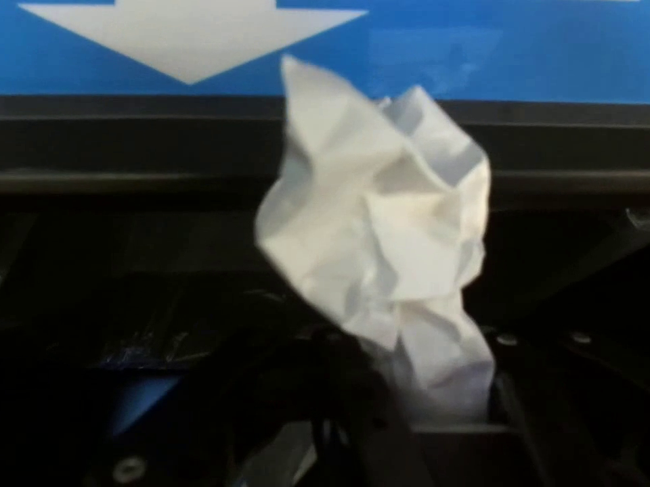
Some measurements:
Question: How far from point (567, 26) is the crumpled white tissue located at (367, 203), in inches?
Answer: Approx. 3.4in.

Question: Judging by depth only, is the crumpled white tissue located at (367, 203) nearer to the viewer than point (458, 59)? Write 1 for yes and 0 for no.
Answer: 1

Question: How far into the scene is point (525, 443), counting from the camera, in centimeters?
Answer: Approx. 8.5cm.

